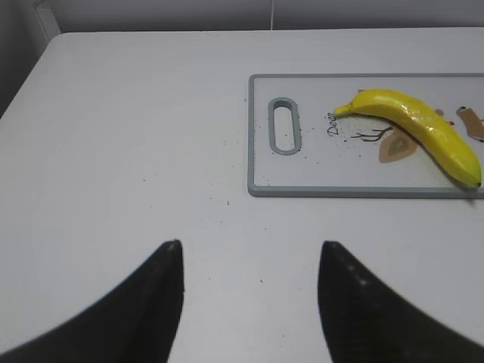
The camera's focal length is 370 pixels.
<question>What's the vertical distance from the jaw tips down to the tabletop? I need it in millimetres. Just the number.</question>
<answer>229</answer>
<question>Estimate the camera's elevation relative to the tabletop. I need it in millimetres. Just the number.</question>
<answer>342</answer>
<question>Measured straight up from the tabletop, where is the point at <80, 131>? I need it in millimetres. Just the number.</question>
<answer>0</answer>
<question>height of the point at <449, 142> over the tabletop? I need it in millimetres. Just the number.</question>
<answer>37</answer>
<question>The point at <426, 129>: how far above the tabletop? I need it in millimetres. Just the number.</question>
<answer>33</answer>
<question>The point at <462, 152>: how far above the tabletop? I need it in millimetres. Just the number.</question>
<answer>37</answer>
